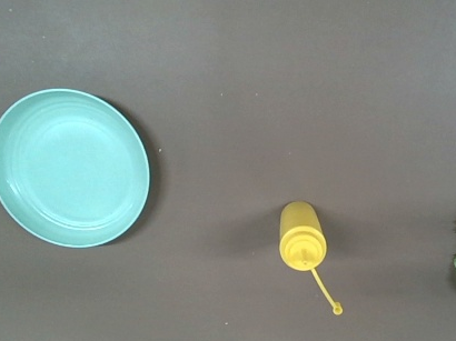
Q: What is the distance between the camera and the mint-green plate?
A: The estimated depth of the mint-green plate from the camera is 55.1 cm.
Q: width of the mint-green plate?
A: The breadth of the mint-green plate is about 19.9 cm.
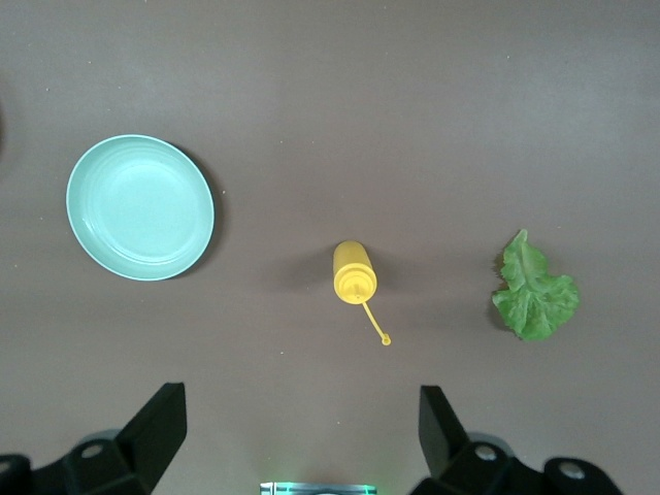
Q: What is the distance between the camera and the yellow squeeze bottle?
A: The estimated depth of the yellow squeeze bottle from the camera is 43.1 cm.
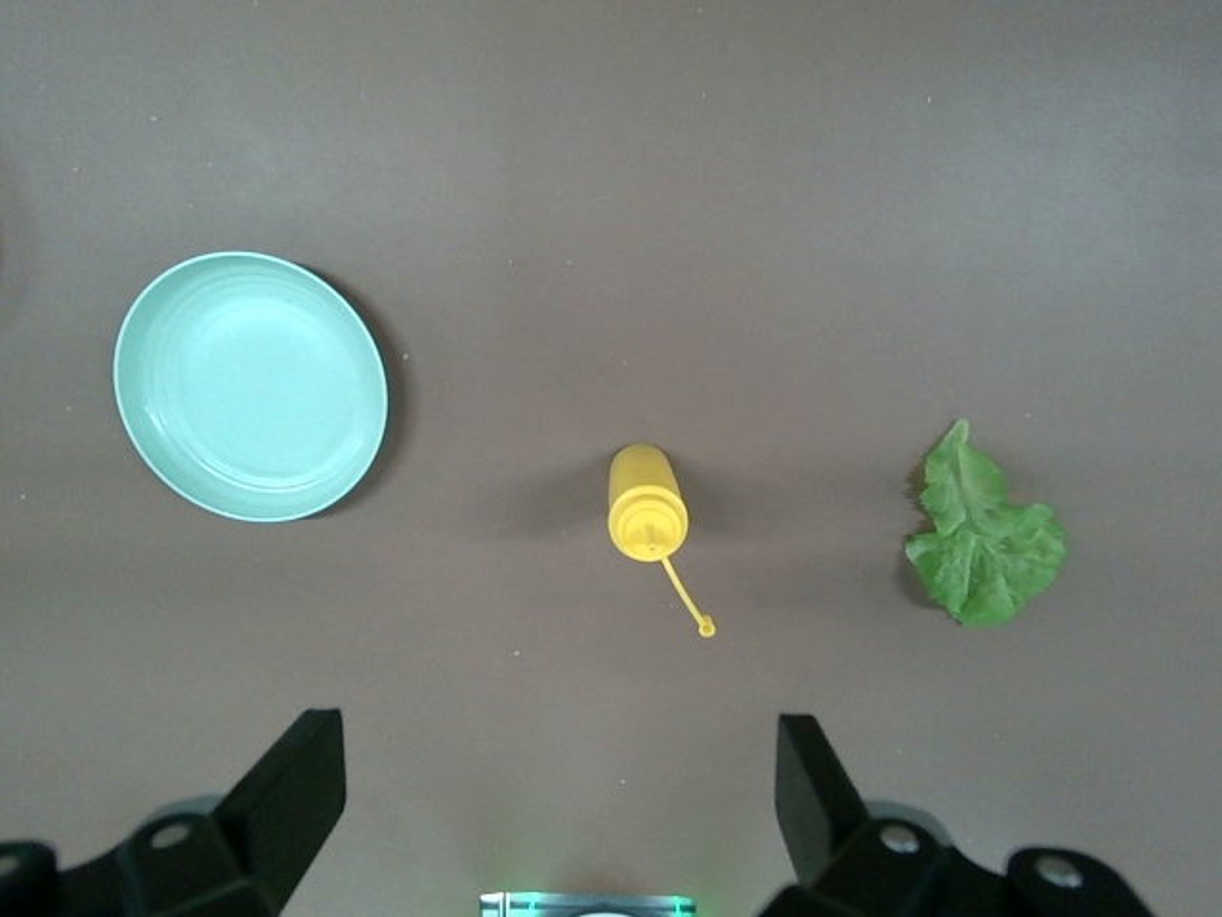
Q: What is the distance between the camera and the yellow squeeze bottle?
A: The estimated depth of the yellow squeeze bottle from the camera is 43.0 cm.
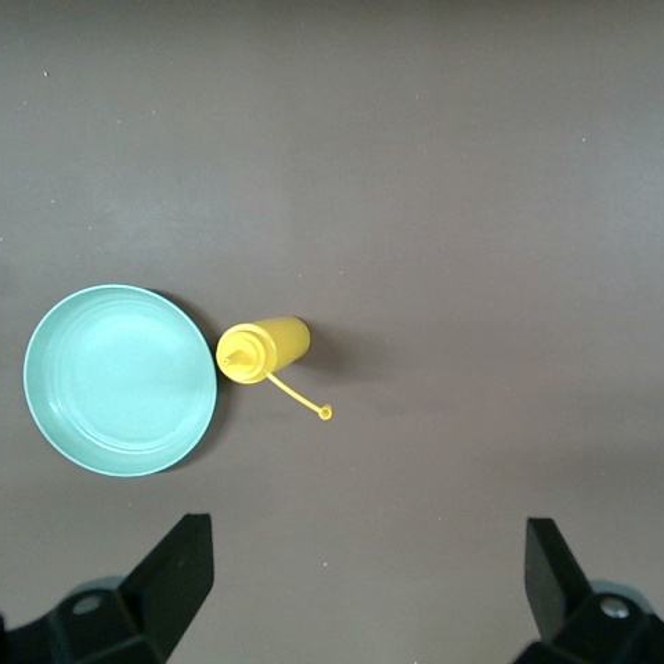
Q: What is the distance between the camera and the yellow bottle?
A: The estimated depth of the yellow bottle from the camera is 40.7 cm.
